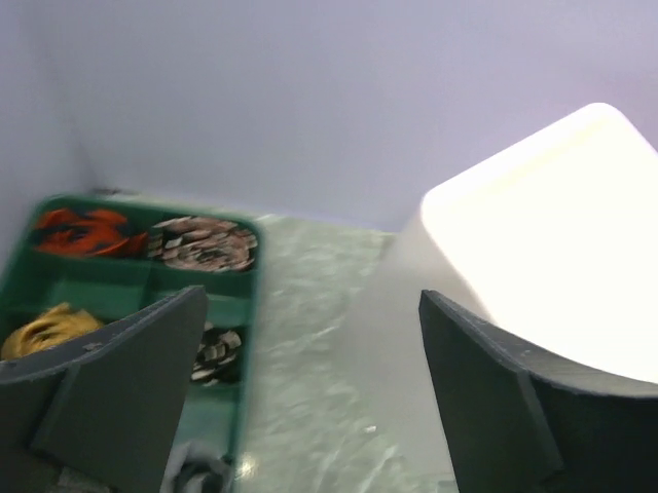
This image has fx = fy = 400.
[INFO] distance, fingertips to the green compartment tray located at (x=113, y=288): 397 millimetres.
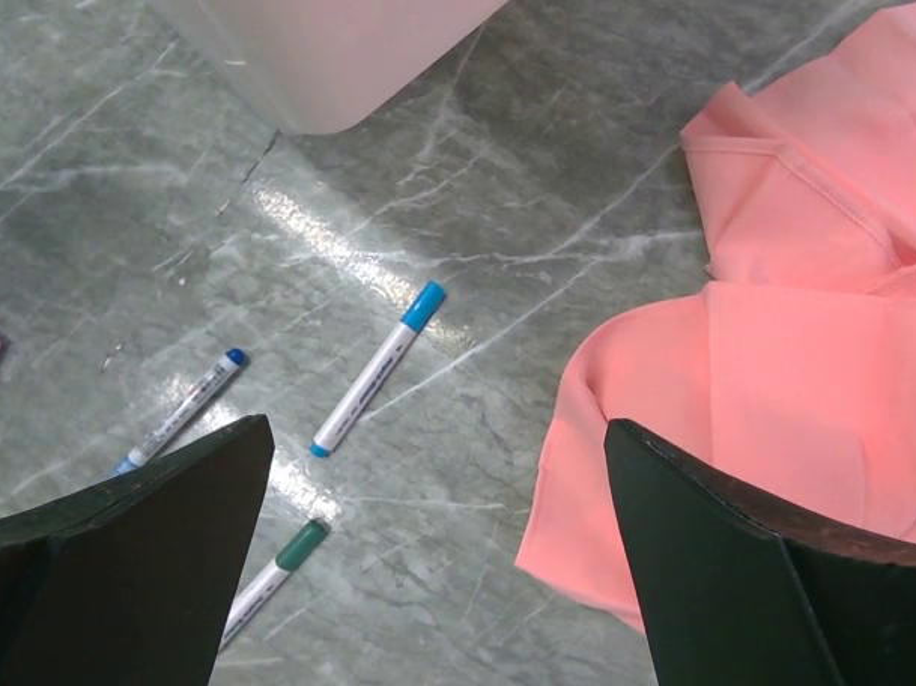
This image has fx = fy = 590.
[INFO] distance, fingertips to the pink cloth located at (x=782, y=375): 216 millimetres.
